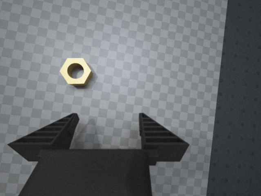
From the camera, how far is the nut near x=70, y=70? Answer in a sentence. The camera depth at the nut near x=70, y=70 is 6.1 inches.
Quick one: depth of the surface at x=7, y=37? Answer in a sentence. From the look of it, the surface at x=7, y=37 is 6.1 inches from the camera.
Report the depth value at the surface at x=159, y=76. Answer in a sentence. The range from the camera to the surface at x=159, y=76 is 7.0 inches.
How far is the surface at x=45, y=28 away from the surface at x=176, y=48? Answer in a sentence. The vector from the surface at x=45, y=28 to the surface at x=176, y=48 has a length of 7.4 inches.
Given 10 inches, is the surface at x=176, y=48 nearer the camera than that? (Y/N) Y
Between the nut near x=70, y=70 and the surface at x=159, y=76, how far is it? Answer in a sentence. The estimated distance from the nut near x=70, y=70 to the surface at x=159, y=76 is 4.9 inches.
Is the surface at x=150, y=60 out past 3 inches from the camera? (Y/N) Y
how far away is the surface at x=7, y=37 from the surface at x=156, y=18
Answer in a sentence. The Euclidean distance from the surface at x=156, y=18 to the surface at x=7, y=37 measures 8.1 inches.
